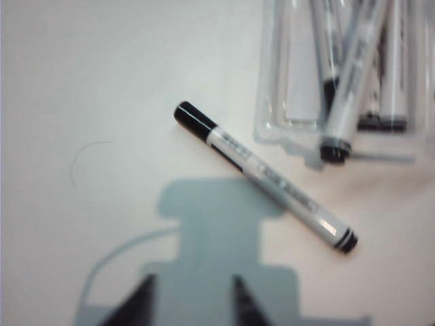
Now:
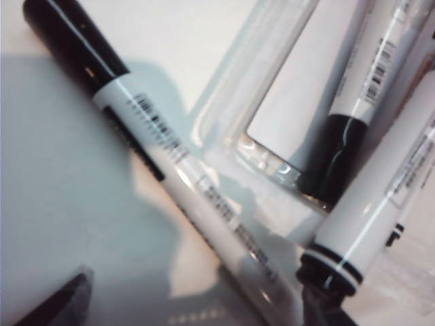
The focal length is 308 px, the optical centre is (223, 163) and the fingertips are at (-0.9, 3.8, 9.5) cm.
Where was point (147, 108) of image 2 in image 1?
[227, 138]
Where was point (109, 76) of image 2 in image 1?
[208, 130]
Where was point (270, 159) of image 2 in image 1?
[304, 126]
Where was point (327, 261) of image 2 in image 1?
[331, 144]
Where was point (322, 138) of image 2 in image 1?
[324, 98]
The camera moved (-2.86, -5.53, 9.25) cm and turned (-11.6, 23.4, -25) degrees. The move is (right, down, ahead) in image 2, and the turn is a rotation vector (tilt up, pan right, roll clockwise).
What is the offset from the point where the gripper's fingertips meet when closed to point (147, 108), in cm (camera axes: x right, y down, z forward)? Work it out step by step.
In image 1: (227, 138)
Lens distortion: small
Corrected for the turn = (227, 138) rotated by (11.6, -23.4, 25) degrees = (123, 45)
Disparity in y = 45 - 108 = -63 px
Pixels from centre = 45 - 163 = -118 px
Depth = (focal length * move down - pixels from centre * move ahead) / disparity = (308 * (-5.53) - (-118) * 9.25) / (-63) = (-1703.24 - (-1091.5)) / (-63) = -611.74 / (-63) = 9.7 cm
Right of the camera = (x - centre x) * depth / focal length = (147 - 223) * 9.7 / 308 = -2.4 cm
Down from the camera = (y - centre y) * depth / focal length = (108 - 163) * 9.7 / 308 = -1.7 cm
From the fingertips = (right, down, depth) - fingertips = (-2.4, -1.7, 9.7) - (-0.9, 3.8, 9.5) = (-1.5, -5.5, 0.2) cm
Is that point where the fingertips would close? no
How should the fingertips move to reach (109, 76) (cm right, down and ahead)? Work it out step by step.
In image 1: (208, 130)
Lens distortion: small
Corrected for the turn = (208, 130) rotated by (11.6, -23.4, 25) degrees = (105, 25)
Disparity in y = 25 - 76 = -51 px
Pixels from centre = 25 - 163 = -138 px
Depth = (focal length * move down - pixels from centre * move ahead) / disparity = (308 * (-5.53) - (-138) * 9.25) / (-51) = (-1703.24 - (-1276.5)) / (-51) = -426.74 / (-51) = 8.4 cm
Right of the camera = (x - centre x) * depth / focal length = (109 - 223) * 8.4 / 308 = -3.1 cm
Down from the camera = (y - centre y) * depth / focal length = (76 - 163) * 8.4 / 308 = -2.4 cm
From the fingertips = (right, down, depth) - fingertips = (-3.1, -2.4, 8.4) - (-0.9, 3.8, 9.5) = (-2.2, -6.2, -1.1) cm
Is that point where the fingertips would close? no
